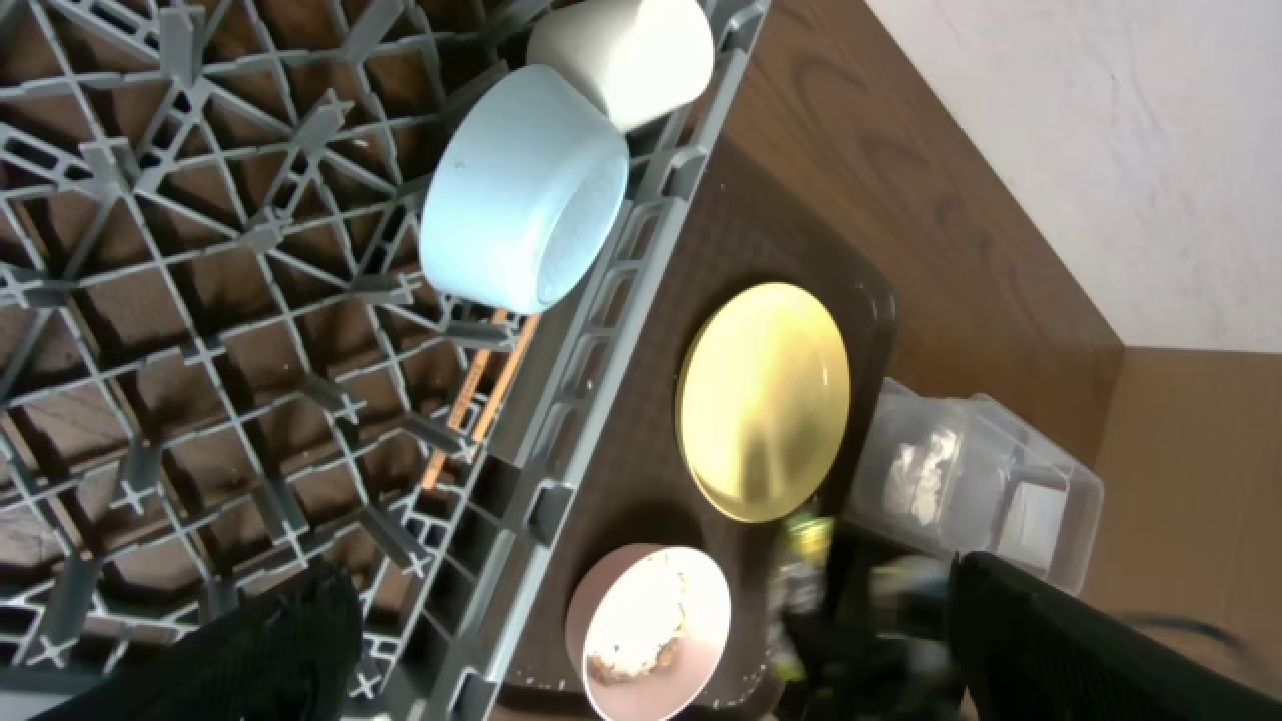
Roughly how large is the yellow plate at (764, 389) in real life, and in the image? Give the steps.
Real size ~ 18.4 cm
Edge pixels: (763, 285), (763, 519)
Size in the image = 519 - 285 = 234 px
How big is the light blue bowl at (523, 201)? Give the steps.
Real size ~ 10.1 cm
Edge pixels: (473, 299), (576, 93)
Size in the image = sqrt((576 - 473)**2 + (299 - 93)**2) = 230 px
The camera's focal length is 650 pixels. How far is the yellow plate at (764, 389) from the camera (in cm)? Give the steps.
Depth = focal length * real size / size in the image = 650 * 18.4 / 234 = 51.1 cm
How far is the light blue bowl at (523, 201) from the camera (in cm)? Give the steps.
Depth = focal length * real size / size in the image = 650 * 10.1 / 230 = 28.5 cm
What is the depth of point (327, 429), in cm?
33.4
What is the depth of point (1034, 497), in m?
0.745
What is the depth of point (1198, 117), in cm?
55.2
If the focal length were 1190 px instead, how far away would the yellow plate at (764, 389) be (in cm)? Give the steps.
Depth = focal length * real size / size in the image = 1190 * 18.4 / 234 = 93.6 cm
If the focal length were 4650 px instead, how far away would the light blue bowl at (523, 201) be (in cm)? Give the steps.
Depth = focal length * real size / size in the image = 4650 * 10.1 / 230 = 204.2 cm
